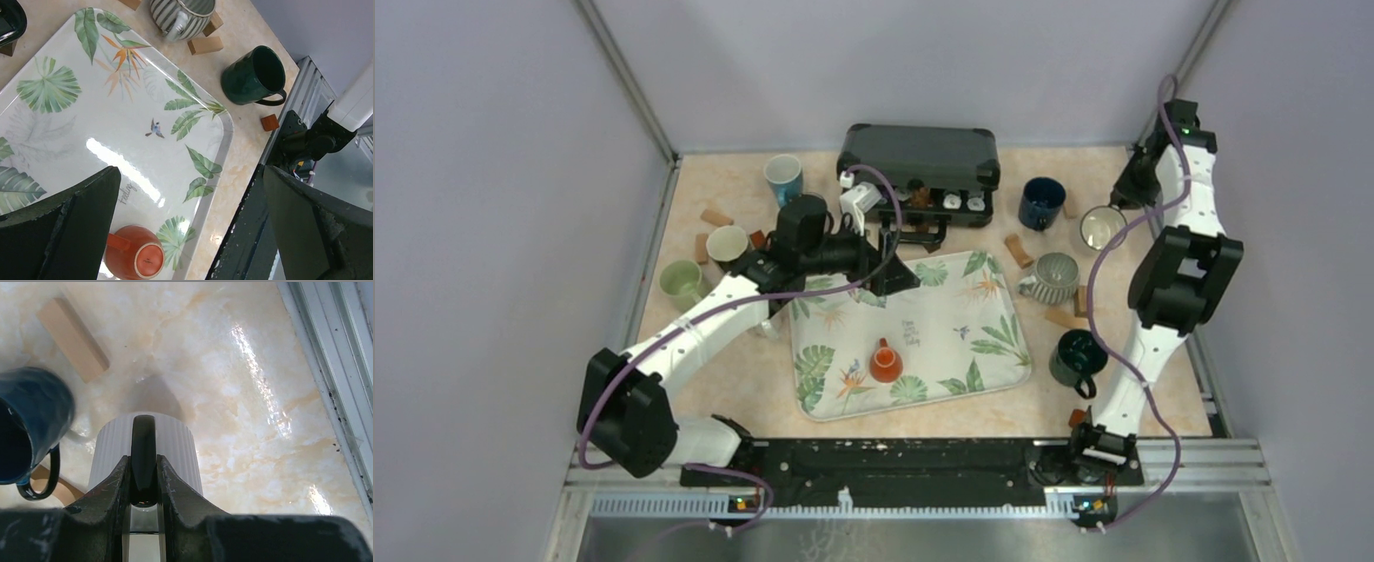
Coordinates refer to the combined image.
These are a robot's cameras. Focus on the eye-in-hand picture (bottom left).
the wooden block located at <74, 337>_width (centimetres) ... 3.1
the wooden block located at <74, 337> estimated length (centimetres) ... 7.5
closer to camera (the white ribbed mug located at <179, 451> vs the wooden block located at <74, 337>) ... white ribbed mug
the table located at <231, 399> camera distance (centimetres) ... 23.9
